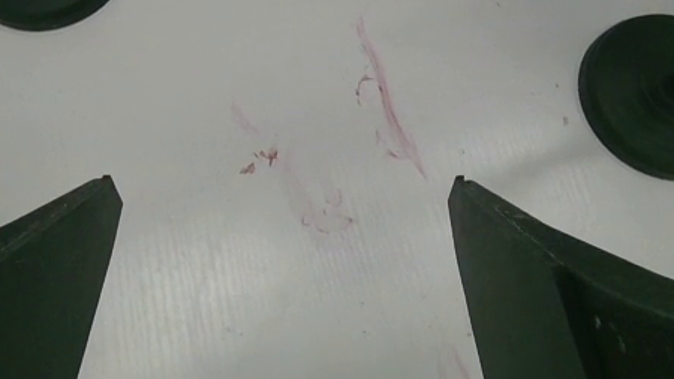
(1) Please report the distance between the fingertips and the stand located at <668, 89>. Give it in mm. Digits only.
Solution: 310
